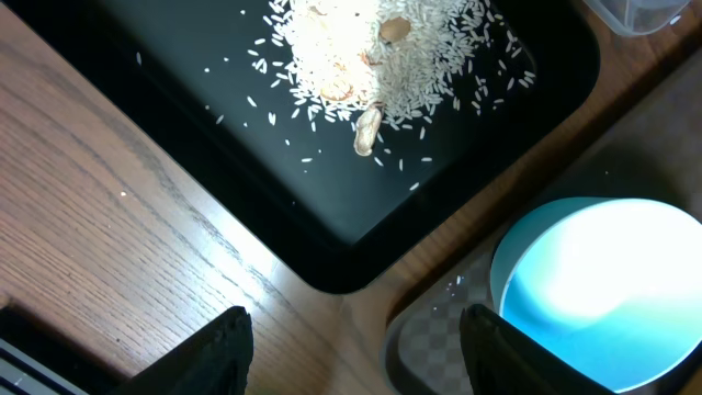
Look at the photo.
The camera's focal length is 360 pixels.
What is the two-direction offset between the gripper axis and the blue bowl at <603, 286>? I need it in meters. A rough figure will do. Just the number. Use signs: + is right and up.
[0.17, -0.08]
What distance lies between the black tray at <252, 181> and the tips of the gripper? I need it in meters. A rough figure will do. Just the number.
0.14
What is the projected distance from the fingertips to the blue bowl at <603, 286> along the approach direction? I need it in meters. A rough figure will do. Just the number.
0.11
